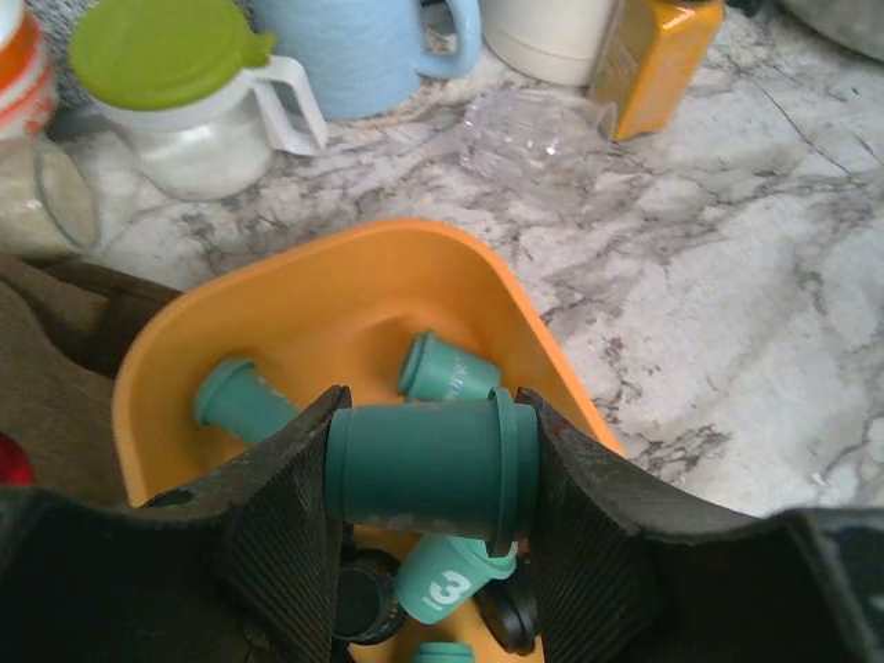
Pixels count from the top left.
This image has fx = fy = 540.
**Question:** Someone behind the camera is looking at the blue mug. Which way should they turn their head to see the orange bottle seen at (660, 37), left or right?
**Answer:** right

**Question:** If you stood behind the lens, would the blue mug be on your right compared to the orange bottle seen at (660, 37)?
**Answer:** no

